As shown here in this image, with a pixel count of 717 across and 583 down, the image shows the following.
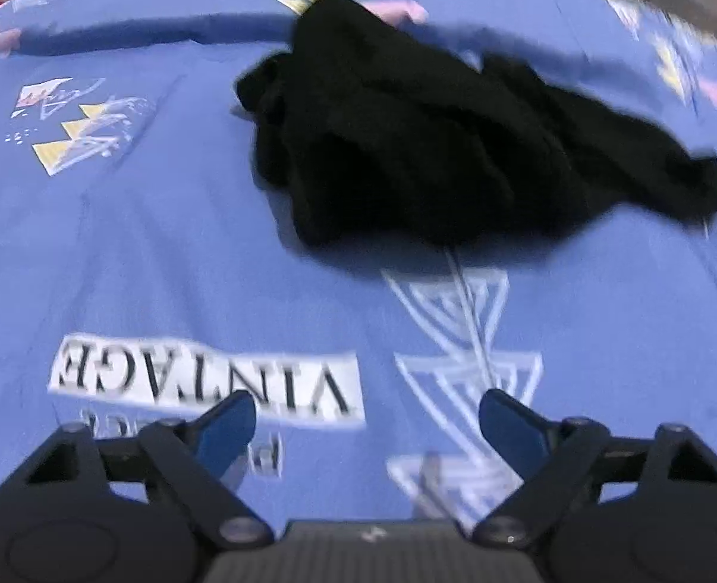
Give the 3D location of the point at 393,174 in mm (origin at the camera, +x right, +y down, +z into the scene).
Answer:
(18, -61, 223)

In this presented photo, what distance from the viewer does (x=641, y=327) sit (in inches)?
10.03

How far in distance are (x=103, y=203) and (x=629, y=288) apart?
0.37 m

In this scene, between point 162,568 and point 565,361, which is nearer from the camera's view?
point 162,568

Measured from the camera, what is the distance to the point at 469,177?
221 millimetres

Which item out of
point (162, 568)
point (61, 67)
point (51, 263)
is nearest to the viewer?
point (162, 568)

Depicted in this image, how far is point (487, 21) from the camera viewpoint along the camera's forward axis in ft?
1.52

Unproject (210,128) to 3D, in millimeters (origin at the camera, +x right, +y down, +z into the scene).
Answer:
(-122, -134, 334)

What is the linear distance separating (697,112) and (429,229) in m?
0.61

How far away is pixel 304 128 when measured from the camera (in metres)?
0.23

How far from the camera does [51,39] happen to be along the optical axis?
42.0cm

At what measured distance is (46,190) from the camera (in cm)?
26.4

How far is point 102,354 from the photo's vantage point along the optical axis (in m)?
0.20

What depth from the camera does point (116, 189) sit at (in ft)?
0.90

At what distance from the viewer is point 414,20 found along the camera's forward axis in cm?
45.2

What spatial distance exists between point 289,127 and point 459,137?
0.10 m

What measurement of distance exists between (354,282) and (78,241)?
178mm

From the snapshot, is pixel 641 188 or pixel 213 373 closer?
pixel 213 373

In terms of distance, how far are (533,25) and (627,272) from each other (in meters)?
0.39

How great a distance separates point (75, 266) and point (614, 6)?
813 millimetres

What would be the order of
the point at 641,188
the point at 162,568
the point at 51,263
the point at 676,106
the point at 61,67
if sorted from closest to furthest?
the point at 162,568
the point at 51,263
the point at 641,188
the point at 61,67
the point at 676,106

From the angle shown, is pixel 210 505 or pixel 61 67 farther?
pixel 61 67

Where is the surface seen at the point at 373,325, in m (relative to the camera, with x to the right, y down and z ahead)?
(0.008, 0.018, 0.236)
